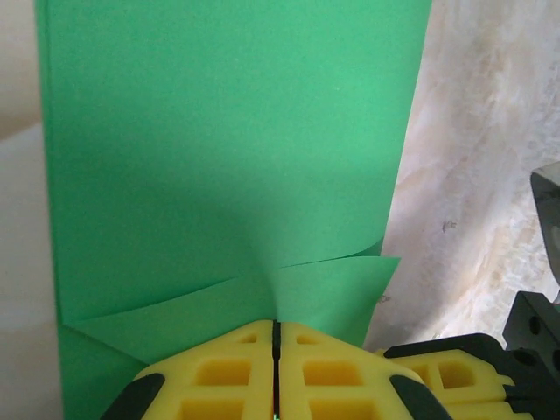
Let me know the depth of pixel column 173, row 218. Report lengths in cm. 6.7 centimeters.
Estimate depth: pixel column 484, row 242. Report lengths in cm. 19.9 centimeters.
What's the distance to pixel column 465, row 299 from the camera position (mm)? 206 millimeters.
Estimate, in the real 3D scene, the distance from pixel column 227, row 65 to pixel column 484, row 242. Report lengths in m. 0.193 meters.
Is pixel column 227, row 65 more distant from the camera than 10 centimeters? No.
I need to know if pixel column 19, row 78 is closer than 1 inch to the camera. No.
